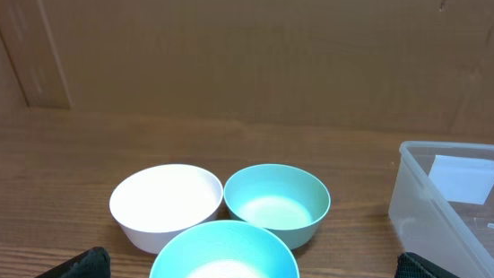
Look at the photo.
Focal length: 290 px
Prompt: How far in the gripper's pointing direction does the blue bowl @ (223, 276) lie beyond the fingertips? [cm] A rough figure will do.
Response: 13 centimeters

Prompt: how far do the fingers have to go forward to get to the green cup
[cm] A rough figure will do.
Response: 25 centimeters

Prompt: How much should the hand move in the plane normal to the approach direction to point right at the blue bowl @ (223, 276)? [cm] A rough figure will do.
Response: 3 centimeters to the left, 15 centimeters down

